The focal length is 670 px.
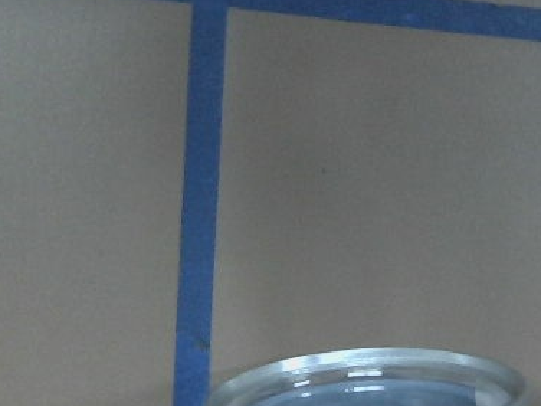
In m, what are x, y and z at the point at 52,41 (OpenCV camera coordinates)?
(-0.058, -0.043, 0.186)

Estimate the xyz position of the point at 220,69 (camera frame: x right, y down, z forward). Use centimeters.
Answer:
(-1.4, -3.7, 19.0)

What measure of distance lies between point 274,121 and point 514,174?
7.4 cm

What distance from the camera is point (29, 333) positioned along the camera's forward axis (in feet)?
0.61

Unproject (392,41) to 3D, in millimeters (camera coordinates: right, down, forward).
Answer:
(35, -47, 195)

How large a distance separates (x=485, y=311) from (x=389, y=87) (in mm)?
73

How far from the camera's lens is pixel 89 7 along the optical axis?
0.19 m

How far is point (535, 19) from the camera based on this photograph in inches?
7.83

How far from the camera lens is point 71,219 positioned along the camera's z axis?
186 mm

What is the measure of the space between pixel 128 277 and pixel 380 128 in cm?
8.3

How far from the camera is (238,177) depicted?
7.50 inches

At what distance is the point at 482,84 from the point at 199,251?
97 millimetres

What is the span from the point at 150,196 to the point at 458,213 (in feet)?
0.29

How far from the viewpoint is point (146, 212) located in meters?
0.19

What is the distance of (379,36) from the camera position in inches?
7.65

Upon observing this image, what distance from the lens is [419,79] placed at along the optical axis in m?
0.20

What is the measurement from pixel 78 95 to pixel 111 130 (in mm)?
12

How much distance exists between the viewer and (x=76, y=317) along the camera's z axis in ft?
0.61
